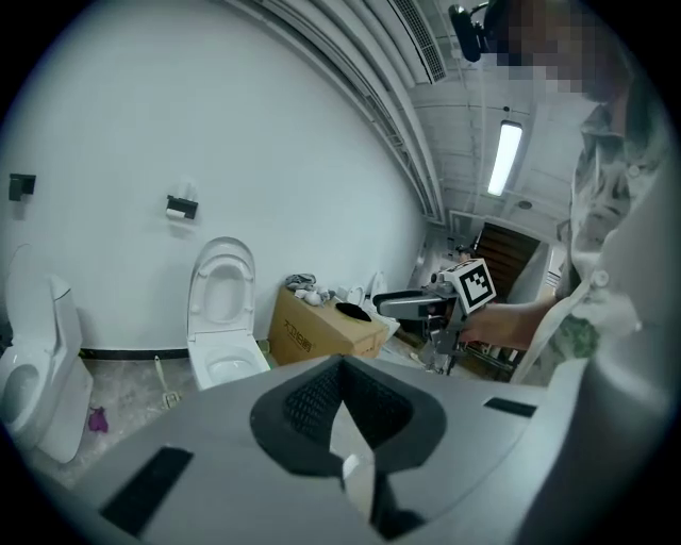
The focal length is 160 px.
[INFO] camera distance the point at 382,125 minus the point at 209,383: 1.13m
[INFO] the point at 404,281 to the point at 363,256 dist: 2.15m
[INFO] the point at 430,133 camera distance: 1.62m
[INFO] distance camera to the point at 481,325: 0.21m
